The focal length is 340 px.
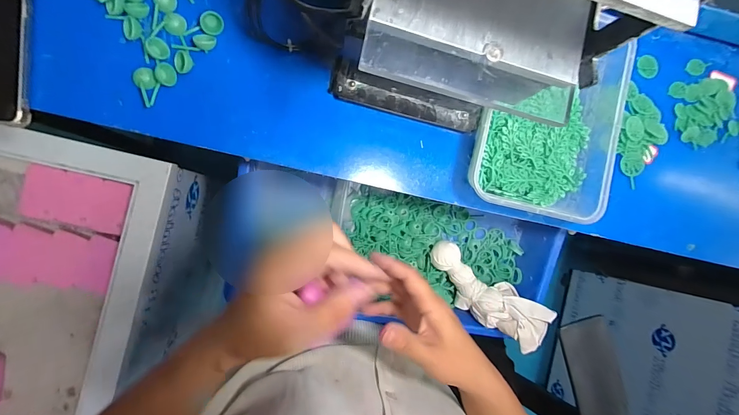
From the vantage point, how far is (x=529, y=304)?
0.474 metres

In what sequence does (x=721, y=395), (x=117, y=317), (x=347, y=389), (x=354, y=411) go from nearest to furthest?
(x=354, y=411) < (x=347, y=389) < (x=117, y=317) < (x=721, y=395)

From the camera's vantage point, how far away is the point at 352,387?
33.0 centimetres

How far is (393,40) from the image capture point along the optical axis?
18.9 cm

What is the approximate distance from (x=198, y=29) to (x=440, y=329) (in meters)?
0.357

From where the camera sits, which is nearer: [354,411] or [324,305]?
[324,305]

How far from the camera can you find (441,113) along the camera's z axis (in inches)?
13.91

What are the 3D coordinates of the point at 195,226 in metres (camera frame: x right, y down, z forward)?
(-0.315, 0.035, 0.612)

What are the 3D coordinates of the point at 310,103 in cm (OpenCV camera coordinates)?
(-5.9, -10.5, 34.2)

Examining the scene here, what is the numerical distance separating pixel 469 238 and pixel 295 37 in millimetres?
360

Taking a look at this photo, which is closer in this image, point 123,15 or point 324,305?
point 324,305

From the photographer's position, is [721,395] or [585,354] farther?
[721,395]

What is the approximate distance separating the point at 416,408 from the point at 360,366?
7.1cm

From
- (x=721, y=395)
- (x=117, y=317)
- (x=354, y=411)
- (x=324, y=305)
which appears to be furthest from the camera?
(x=721, y=395)

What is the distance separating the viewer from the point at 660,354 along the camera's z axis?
0.821 metres

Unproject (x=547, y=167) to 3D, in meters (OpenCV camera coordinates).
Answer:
(0.191, -0.042, 0.363)

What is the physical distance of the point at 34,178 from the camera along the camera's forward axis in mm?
453

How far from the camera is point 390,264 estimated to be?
1.070 ft

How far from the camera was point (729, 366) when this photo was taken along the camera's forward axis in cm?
68.7

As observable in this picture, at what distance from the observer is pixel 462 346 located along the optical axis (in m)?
0.304

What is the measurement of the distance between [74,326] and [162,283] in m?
0.117

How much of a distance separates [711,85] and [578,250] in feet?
2.699

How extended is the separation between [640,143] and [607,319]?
81.9 centimetres
